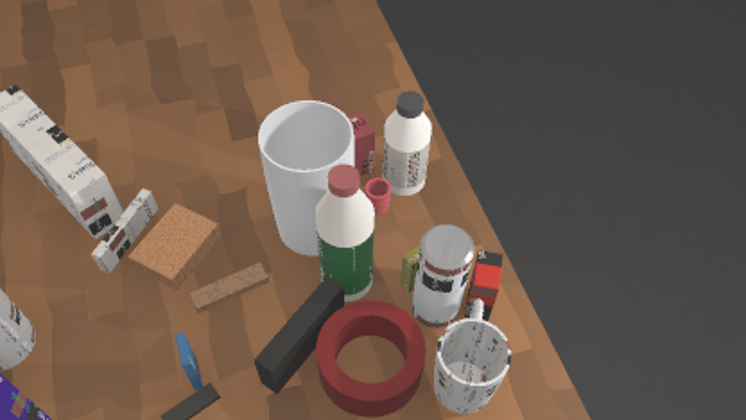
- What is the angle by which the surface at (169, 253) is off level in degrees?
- 0°
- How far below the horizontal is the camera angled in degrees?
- 54°
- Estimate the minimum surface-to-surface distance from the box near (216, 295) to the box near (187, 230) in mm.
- 20 millimeters
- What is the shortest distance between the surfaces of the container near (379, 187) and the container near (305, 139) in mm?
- 21 millimeters
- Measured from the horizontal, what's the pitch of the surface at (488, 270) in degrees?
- 0°
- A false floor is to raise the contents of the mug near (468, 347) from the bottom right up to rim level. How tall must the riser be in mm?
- 86 millimeters
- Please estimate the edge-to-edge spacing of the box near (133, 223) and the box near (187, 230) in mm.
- 21 millimeters
